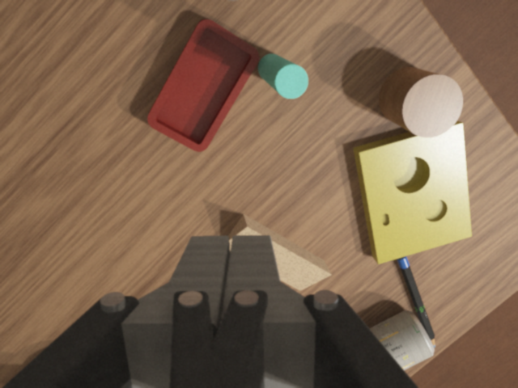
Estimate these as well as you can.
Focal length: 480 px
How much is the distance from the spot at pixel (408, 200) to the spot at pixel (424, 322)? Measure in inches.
6.2 inches
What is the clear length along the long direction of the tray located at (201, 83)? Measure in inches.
3.5 inches
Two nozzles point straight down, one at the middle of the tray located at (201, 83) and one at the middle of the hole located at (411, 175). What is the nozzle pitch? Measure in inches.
8.4 inches
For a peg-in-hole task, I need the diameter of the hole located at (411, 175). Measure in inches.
1.5 inches
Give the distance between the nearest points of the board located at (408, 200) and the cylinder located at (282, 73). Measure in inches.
3.9 inches
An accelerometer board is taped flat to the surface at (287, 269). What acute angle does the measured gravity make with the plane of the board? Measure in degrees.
55°
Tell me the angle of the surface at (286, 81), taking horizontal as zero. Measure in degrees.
0°
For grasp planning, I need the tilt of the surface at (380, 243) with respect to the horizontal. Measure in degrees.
0°
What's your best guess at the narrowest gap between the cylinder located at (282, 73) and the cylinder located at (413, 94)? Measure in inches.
3.6 inches
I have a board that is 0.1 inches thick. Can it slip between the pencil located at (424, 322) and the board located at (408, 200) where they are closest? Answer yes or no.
yes
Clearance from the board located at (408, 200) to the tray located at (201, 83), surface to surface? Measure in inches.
4.9 inches
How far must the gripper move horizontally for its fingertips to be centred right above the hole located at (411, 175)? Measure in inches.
8.6 inches
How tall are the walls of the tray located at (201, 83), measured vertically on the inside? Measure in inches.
0.5 inches
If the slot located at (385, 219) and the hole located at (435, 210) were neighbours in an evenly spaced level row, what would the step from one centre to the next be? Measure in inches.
2.1 inches
